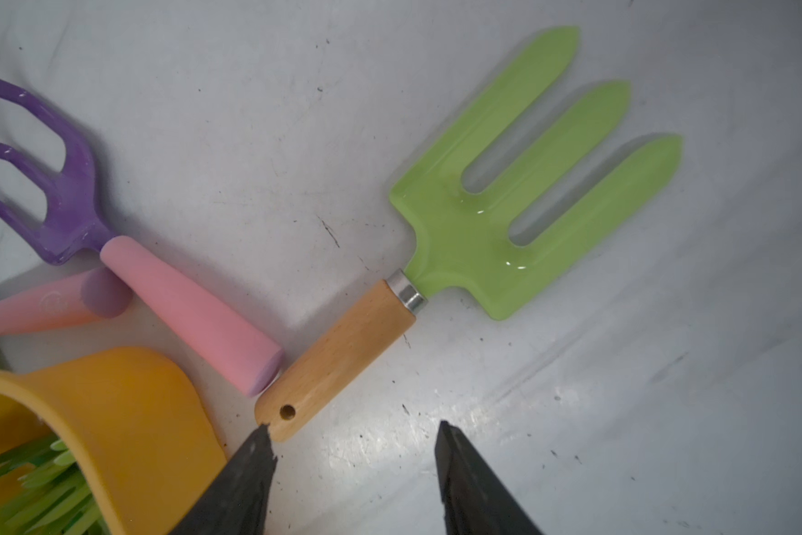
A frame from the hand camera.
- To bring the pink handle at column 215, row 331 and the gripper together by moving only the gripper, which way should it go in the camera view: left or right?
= left
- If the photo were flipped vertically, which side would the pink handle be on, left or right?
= left
